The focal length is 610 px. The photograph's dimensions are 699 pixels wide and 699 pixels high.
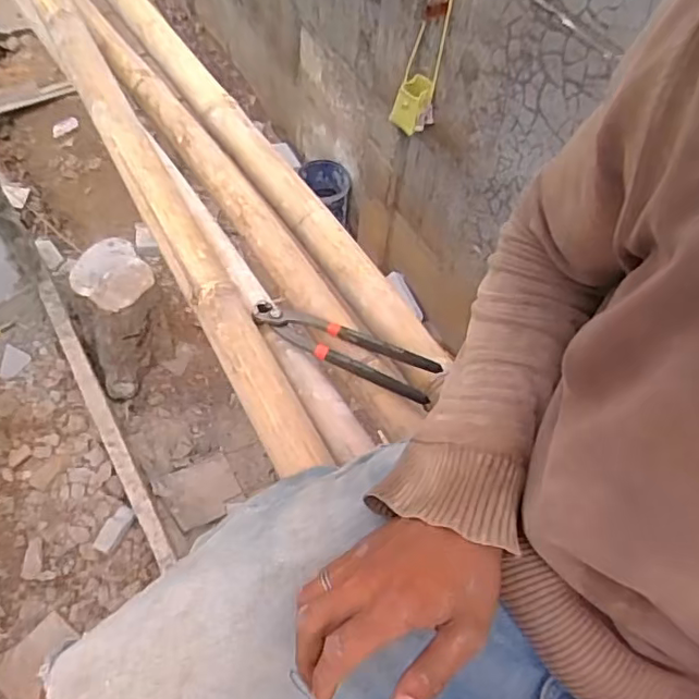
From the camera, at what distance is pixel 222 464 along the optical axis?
2766mm

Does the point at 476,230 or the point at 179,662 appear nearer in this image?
the point at 179,662

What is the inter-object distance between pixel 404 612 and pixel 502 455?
0.117 meters

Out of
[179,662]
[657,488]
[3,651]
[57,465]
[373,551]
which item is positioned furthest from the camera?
[57,465]

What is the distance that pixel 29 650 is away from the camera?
214.4cm

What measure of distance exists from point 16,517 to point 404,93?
87.77 inches

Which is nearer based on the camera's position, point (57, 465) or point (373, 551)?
point (373, 551)

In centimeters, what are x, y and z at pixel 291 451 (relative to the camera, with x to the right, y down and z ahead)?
(-6.0, 10.4, 62.9)

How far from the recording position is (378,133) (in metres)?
2.754

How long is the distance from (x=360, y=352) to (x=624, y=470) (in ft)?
1.319

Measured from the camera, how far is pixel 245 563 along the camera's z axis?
1.482 feet

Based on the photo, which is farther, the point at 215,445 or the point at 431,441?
the point at 215,445

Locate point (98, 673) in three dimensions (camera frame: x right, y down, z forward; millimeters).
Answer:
(-183, 236, 447)

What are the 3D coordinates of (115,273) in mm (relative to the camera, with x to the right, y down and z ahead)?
(-982, -318, 2577)

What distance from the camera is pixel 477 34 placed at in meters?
2.016

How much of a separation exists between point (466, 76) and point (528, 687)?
6.903 feet

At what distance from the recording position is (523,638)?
0.447 meters

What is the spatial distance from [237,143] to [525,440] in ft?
2.135

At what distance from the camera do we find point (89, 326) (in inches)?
103.43

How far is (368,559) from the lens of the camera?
0.392 meters

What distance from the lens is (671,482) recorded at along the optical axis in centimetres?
29.6

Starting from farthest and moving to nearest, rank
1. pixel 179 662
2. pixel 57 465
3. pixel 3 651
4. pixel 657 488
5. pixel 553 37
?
pixel 57 465 → pixel 3 651 → pixel 553 37 → pixel 179 662 → pixel 657 488

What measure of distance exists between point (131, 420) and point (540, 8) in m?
2.248
